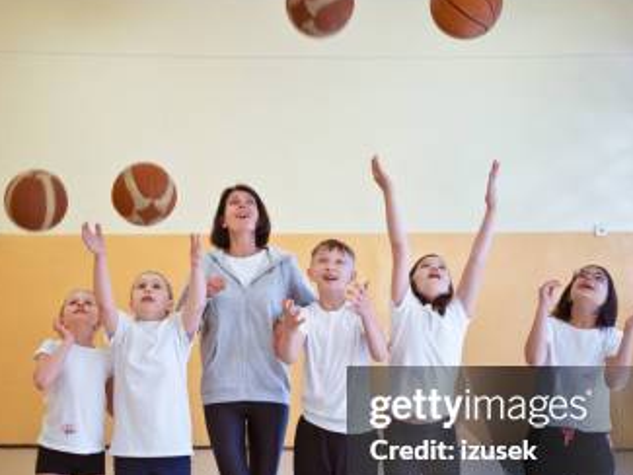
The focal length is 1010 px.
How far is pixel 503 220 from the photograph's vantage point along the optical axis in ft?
21.7

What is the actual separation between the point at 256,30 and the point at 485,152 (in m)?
1.65

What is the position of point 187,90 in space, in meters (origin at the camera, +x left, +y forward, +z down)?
(0.82, 6.42, -0.93)

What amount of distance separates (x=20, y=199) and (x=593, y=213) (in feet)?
13.6

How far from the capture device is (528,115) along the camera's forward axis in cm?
661

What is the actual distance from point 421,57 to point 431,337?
362 centimetres

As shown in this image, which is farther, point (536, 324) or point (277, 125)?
point (277, 125)

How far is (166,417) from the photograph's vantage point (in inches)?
124

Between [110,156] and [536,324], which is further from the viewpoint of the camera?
[110,156]

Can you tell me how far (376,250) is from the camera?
21.4 feet

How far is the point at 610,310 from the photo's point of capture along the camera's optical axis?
346 cm

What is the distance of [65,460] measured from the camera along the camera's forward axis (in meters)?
3.19

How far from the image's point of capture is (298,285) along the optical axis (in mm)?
3457

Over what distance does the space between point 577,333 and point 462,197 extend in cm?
320

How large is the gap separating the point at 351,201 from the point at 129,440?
358 cm

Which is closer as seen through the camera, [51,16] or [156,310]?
[156,310]

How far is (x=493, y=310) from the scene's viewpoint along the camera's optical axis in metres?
6.63

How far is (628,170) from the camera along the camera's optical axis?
262 inches

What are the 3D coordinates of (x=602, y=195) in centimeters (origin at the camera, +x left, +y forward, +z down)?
(-182, 664, -26)

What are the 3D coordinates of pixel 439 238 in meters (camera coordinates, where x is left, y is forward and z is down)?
(-0.78, 6.55, 0.01)

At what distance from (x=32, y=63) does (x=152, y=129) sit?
862mm
